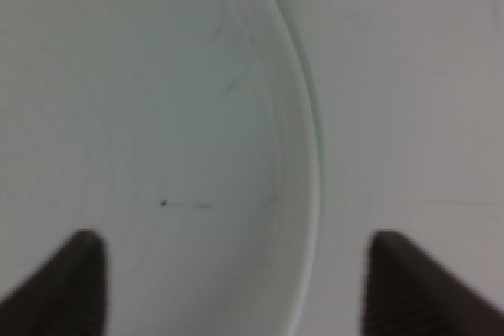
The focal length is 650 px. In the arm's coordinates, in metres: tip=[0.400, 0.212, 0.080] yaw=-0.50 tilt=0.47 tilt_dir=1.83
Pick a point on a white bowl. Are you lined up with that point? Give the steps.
White bowl: pixel (22, 74)
Where the gripper would land: (301, 214)
Gap right in the picture: about -0.075 m
Gap up in the picture: about 0.038 m
Picture right, in the arm's axes = (cos(yaw), sin(yaw)) = (cos(-0.50), sin(-0.50)) = (0.878, -0.479)
Picture up, in the arm's axes = (-sin(yaw), cos(yaw)) = (0.479, 0.878)
Move = gap right * picture right + gap up * picture up = -0.075 * (0.878, -0.479) + 0.038 * (0.479, 0.878) = (-0.048, 0.069) m
Target = tip + move = (0.400, 0.212) + (-0.048, 0.069) = (0.352, 0.281) m
Distance to move = sqrt((-0.048)^2 + 0.069^2) = 0.084 m
Lined up (within 0.02 m)? 0.084 >= 0.02, so no
